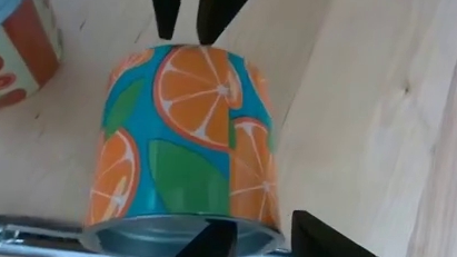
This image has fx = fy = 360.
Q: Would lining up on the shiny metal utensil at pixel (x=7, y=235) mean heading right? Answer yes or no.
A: no
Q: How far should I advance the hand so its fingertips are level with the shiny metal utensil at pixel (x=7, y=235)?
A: approximately 21 mm
